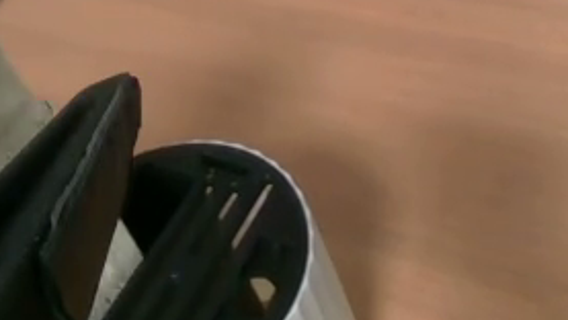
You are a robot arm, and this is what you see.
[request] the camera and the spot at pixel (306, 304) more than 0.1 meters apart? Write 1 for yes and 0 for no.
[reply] 1
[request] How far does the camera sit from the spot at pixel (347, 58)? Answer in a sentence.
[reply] The estimated depth of the spot at pixel (347, 58) from the camera is 0.698 meters.
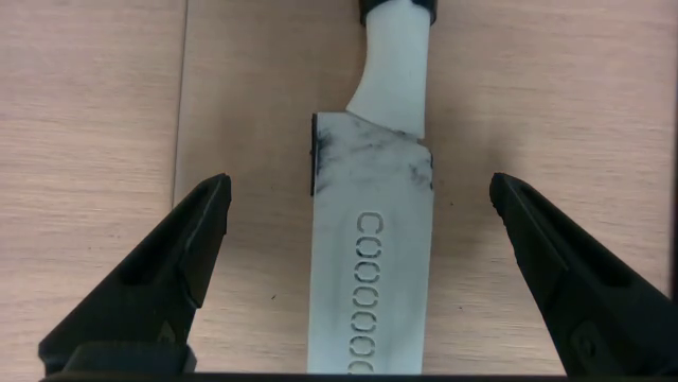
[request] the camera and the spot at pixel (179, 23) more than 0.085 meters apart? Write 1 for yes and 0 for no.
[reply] 1
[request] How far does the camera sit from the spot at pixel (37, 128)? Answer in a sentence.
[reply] The estimated depth of the spot at pixel (37, 128) from the camera is 0.149 meters.
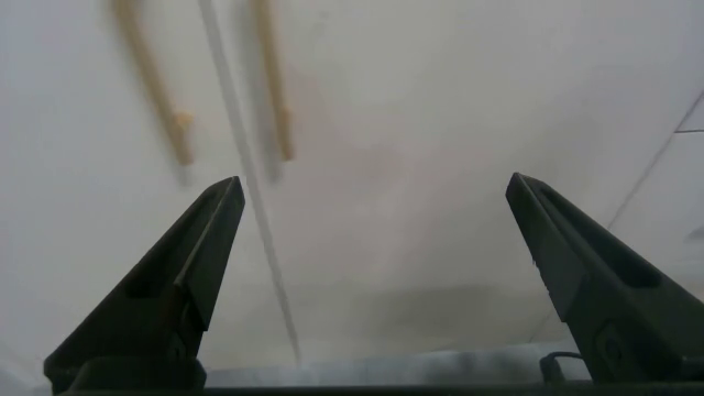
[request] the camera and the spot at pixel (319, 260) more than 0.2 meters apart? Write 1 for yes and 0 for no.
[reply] 1
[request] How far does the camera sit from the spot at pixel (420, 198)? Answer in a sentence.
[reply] The estimated depth of the spot at pixel (420, 198) from the camera is 0.367 meters.
